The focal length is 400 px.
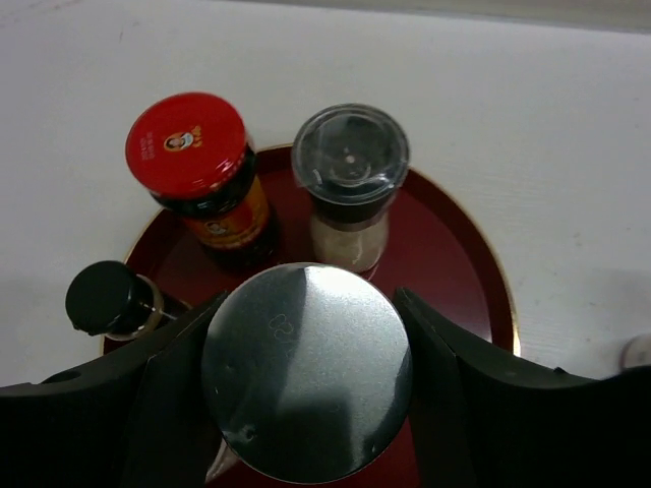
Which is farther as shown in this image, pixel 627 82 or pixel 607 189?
pixel 627 82

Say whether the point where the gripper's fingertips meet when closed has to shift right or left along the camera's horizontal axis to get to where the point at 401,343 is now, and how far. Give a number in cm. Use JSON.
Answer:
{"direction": "right", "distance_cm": 2.4}

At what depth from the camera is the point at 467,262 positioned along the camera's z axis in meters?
0.32

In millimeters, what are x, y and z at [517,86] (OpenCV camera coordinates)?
(187, -158, 391)

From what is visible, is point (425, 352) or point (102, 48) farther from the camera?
point (102, 48)

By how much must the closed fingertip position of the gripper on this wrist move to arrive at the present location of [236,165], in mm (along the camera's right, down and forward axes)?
(-43, -63, 61)

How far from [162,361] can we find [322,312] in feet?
0.13

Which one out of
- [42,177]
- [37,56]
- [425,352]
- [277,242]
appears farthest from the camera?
[37,56]

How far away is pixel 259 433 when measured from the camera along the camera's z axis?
0.303 feet

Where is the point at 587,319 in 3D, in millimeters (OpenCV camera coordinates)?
(204, 56, 310)

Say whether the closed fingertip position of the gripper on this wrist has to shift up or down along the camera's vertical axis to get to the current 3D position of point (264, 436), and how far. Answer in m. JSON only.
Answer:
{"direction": "down", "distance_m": 0.025}

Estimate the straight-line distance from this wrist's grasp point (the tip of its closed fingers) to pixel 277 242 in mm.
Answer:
186

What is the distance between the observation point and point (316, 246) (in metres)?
0.30

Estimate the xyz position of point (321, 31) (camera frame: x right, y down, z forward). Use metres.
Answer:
(-0.006, -0.231, 0.424)

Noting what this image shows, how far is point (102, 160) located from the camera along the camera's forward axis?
37.4cm

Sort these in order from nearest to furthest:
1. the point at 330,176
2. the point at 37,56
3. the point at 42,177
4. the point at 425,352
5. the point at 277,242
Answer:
the point at 425,352 < the point at 330,176 < the point at 277,242 < the point at 42,177 < the point at 37,56

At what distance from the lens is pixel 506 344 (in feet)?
0.94

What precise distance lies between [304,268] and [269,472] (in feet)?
0.16

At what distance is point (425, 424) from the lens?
0.338 ft

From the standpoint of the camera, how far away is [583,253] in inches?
12.94

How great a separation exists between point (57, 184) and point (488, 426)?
420 mm

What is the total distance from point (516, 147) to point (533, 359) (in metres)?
0.19

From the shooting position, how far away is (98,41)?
43.0 cm

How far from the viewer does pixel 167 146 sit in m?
0.21

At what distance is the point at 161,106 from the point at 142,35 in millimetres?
280

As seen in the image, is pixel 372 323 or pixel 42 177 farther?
pixel 42 177

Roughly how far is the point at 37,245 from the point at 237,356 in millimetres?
341
